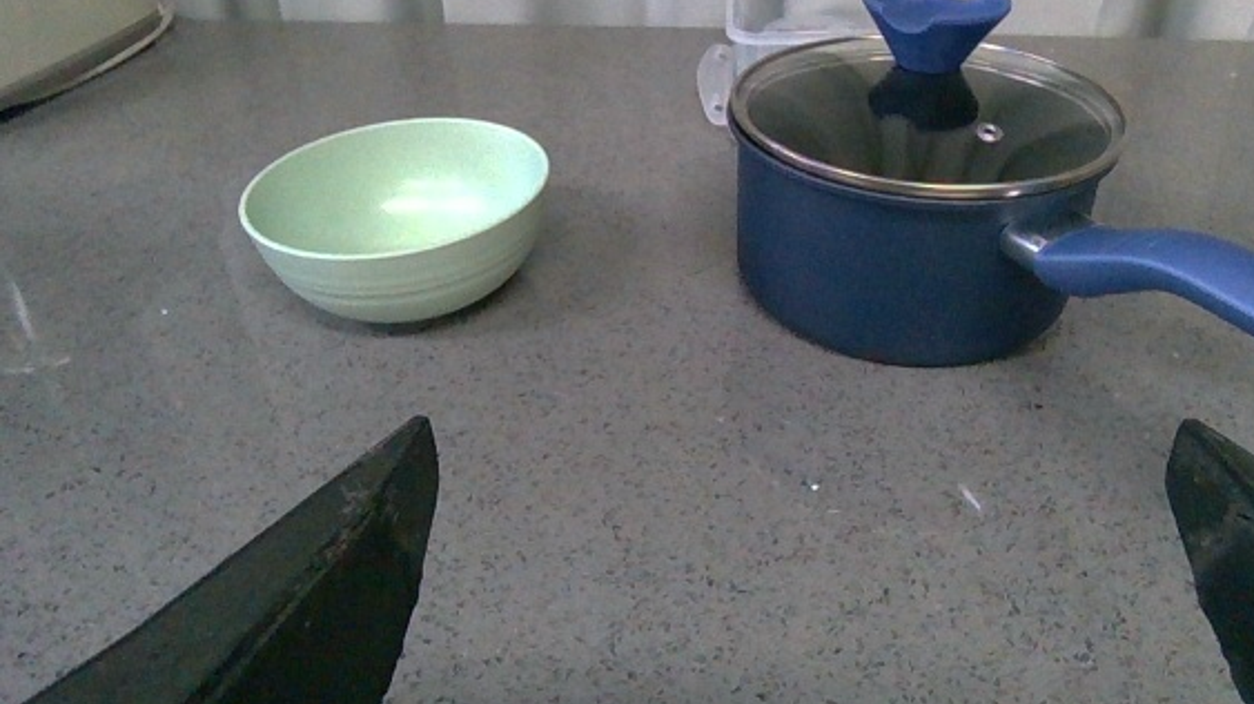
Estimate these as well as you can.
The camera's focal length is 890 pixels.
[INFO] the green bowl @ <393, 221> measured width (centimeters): 12
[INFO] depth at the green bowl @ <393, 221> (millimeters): 451
